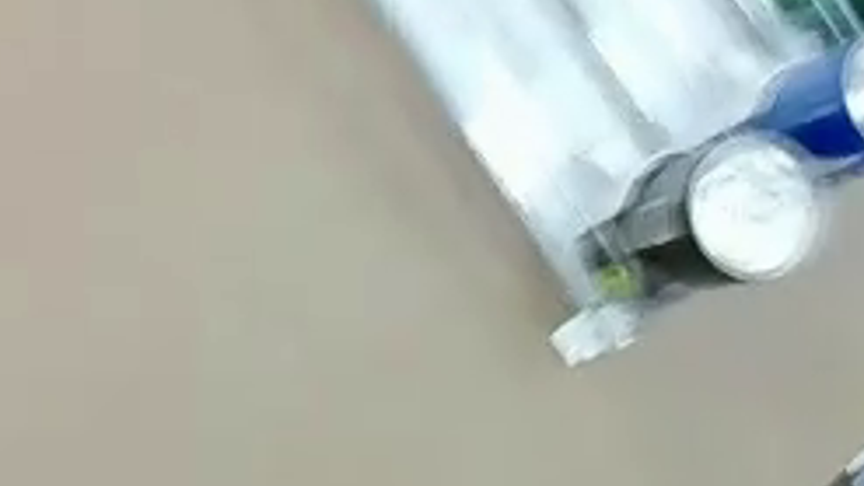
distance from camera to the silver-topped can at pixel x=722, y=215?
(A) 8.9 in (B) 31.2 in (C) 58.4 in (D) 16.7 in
(D)
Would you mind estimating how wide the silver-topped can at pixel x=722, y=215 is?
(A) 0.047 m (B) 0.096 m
(A)
